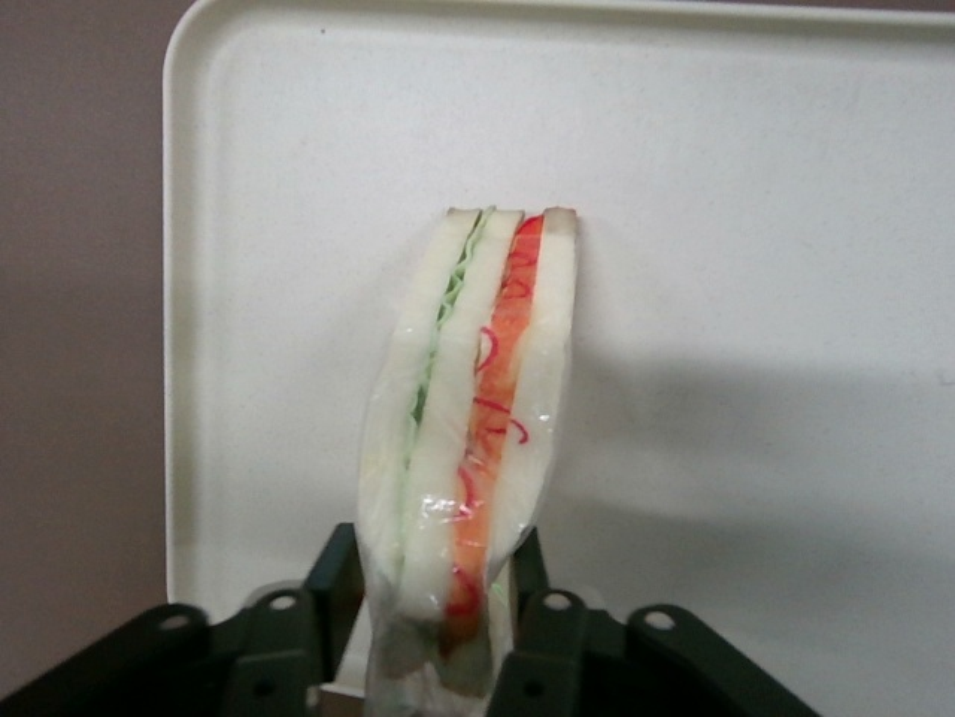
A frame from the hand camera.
How far sideways must you move the gripper to be aligned with the wrapped sandwich at column 478, row 389? Use centimeters. Number only. Positive means right.
1.1
how far do my fingers have to go to hit the tray at column 746, row 224, each way
Use centimeters. Number only. Count right and down and forward as positive.
(10.3, -9.4, 5.0)
In the wrist camera's image, what's the vertical gap between the wrapped sandwich at column 478, row 389 and the gripper's pointing direction? Use centimeters. Number only. Positive means down.
-4.9
